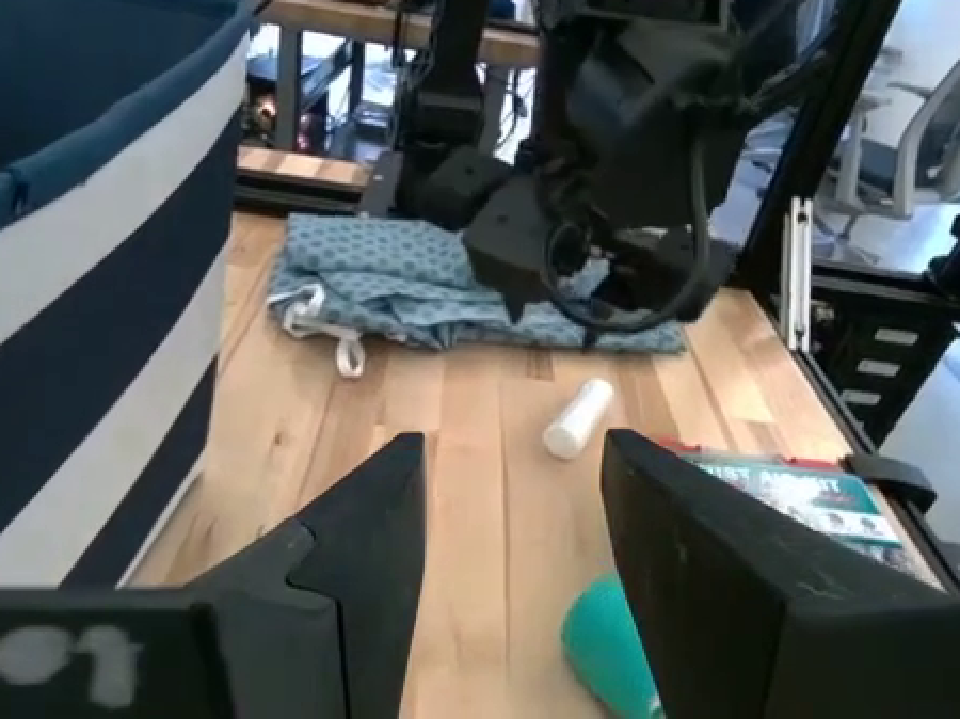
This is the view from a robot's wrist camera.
1. How far sideways must you move the gripper to be aligned with the teal roll? Tell me briefly.
0.056 m right or so.
2. Let me know the depth of the teal roll. Answer in a sentence.
The depth is 0.317 m.
3. In the end effector frame, what up/down move lines me up with the teal roll? Tell me briefly.
A correction of 0.185 m down.
